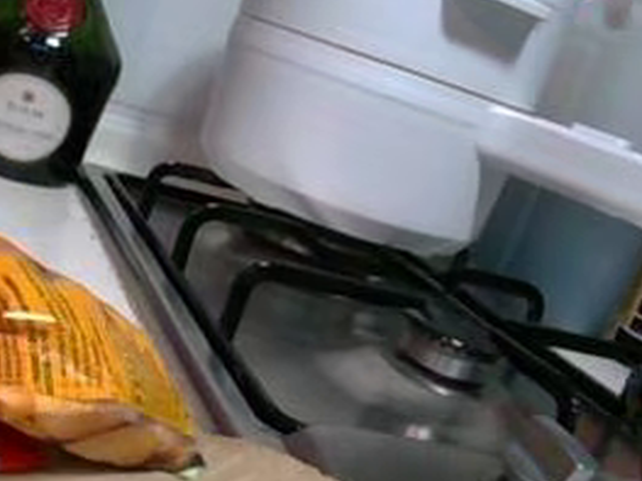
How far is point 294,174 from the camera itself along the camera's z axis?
1.820 feet

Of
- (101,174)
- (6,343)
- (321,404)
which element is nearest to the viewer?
(6,343)

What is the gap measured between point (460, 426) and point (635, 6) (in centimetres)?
40.4

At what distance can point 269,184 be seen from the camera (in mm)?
563

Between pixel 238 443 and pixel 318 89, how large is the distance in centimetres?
27.5

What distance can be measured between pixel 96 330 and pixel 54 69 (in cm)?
36.8

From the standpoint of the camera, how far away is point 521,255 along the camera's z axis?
2.274 ft

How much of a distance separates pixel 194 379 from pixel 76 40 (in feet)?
1.012

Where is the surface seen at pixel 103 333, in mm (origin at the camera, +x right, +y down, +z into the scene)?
(-63, 27, 281)

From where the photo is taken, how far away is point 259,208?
57.9 cm

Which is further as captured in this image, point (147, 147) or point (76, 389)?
point (147, 147)

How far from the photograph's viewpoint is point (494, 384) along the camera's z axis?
0.487m

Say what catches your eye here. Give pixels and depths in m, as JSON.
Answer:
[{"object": "white pot", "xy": [396, 57], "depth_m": 0.542}, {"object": "packet", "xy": [47, 355], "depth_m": 0.259}]

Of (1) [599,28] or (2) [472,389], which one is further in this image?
(1) [599,28]

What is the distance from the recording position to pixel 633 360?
66.6cm

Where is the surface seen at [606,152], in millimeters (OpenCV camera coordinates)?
(149, -45, 537)

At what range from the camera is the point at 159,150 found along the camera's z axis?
750 millimetres

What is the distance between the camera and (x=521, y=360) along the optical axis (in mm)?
444
